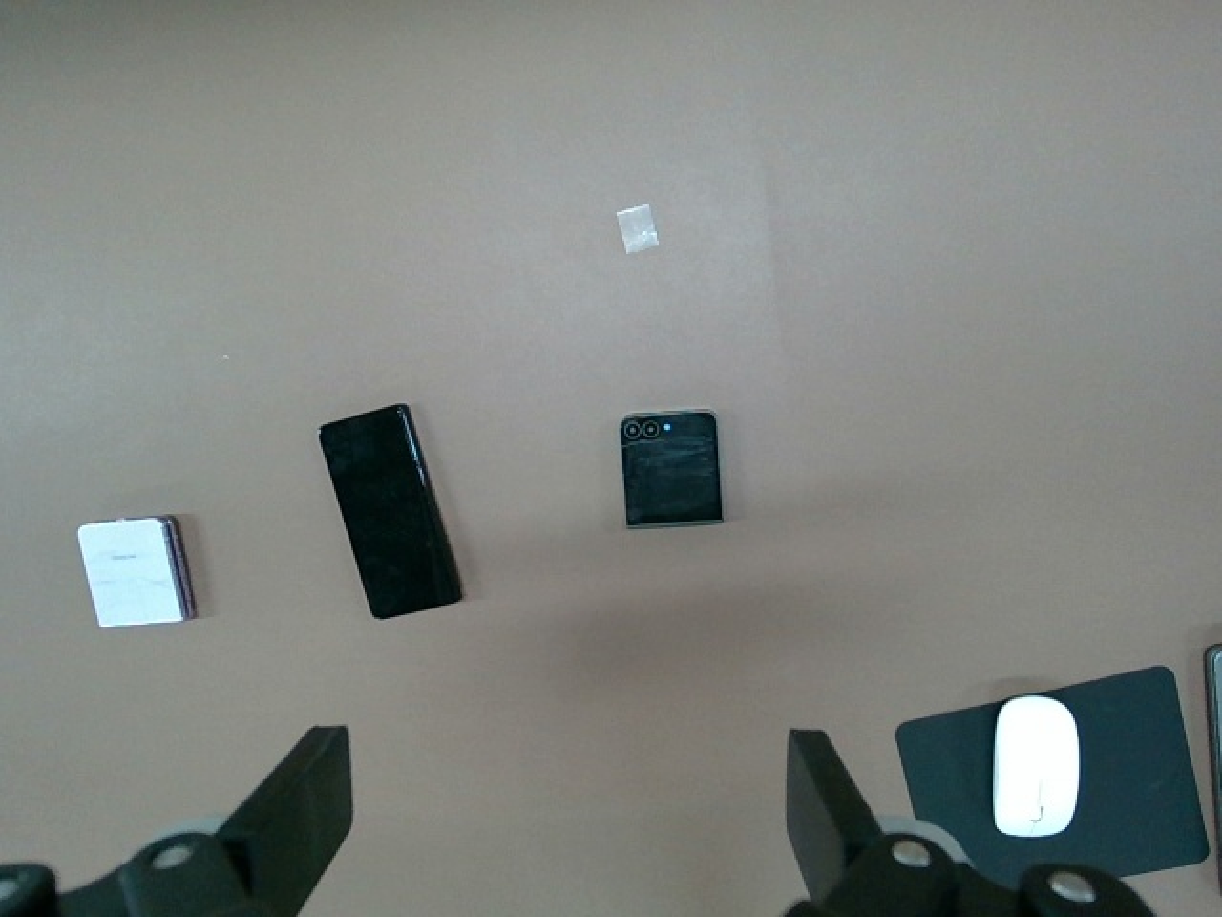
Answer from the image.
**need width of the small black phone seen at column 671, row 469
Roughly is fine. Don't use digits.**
Three inches.

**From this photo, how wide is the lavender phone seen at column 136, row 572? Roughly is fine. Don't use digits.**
Three inches.

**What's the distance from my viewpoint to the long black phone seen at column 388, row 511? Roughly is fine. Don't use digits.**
Twenty-two inches.

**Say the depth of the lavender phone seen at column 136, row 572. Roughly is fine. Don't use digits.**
Twenty-three inches.

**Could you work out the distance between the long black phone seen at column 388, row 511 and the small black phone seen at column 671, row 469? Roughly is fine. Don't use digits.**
Nine inches.

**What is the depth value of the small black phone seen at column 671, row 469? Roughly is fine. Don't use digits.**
Twenty-one inches.

